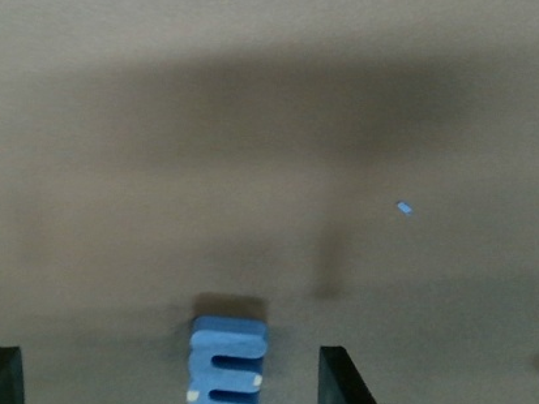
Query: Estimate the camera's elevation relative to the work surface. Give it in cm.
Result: 13.7 cm.
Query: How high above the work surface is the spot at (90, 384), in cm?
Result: 0.0 cm.
